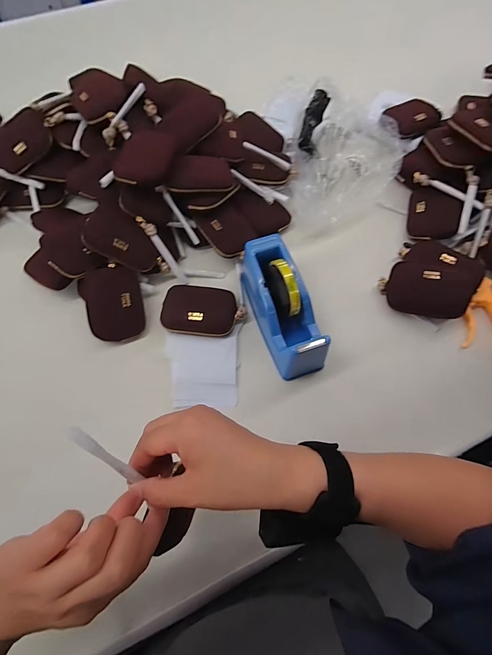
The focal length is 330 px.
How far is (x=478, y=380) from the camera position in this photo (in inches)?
19.55

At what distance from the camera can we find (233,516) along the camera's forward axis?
1.468 feet

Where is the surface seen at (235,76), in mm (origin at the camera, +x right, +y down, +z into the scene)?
(-34, -849, 1104)

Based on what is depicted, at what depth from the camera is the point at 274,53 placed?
1076 millimetres

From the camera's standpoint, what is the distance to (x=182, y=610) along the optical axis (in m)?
0.39

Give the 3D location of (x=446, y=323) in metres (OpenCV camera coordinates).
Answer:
(0.322, -0.006, 0.525)

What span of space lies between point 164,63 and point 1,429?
3.813 ft

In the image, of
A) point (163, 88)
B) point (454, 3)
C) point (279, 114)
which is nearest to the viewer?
point (163, 88)

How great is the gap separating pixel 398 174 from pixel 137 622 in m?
0.81

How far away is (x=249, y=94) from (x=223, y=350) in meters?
1.05

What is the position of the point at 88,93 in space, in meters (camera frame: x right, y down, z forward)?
(-0.278, -0.412, 0.575)

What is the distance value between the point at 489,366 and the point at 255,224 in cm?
44.3

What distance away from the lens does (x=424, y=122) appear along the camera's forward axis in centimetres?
66.0

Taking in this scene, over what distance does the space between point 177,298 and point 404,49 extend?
1101 mm

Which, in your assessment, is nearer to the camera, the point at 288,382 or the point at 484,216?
the point at 288,382

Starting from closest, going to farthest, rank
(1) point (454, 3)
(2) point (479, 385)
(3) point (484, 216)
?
(2) point (479, 385) → (3) point (484, 216) → (1) point (454, 3)

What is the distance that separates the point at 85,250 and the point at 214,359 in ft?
0.88

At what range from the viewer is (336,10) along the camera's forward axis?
1021 mm

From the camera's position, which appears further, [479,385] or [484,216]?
[484,216]

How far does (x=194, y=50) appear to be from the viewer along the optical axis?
1.04 meters

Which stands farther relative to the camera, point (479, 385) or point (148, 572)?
point (479, 385)

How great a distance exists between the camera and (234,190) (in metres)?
0.58

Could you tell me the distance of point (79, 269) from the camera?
52.4 centimetres
